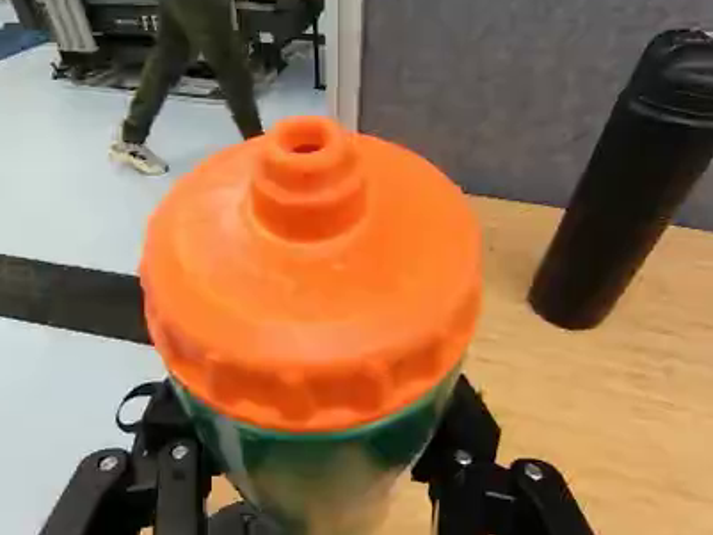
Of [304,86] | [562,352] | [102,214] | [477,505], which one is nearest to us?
[477,505]

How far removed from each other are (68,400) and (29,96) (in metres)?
2.599

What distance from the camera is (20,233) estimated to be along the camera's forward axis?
61.54 inches

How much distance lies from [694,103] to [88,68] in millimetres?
3444

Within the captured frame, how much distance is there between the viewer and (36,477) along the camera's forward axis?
0.906 metres

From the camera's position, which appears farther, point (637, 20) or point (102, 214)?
point (102, 214)

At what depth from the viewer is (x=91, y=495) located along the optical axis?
0.104 meters

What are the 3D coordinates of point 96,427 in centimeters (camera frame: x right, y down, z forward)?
(-65.0, 40.1, 100.1)

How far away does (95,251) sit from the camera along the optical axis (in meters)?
1.496

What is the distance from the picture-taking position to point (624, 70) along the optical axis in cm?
48.6

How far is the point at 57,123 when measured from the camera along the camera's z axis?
7.648 ft

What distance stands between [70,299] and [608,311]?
4.853ft

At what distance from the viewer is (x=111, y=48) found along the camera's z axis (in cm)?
257.9

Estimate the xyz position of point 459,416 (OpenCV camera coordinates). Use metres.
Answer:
(0.031, 0.046, 0.133)

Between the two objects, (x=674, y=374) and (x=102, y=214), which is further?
(x=102, y=214)

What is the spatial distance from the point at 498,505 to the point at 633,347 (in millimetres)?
365

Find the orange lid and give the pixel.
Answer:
(313, 278)

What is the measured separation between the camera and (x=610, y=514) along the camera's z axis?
0.300m

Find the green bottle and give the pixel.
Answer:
[331,455]
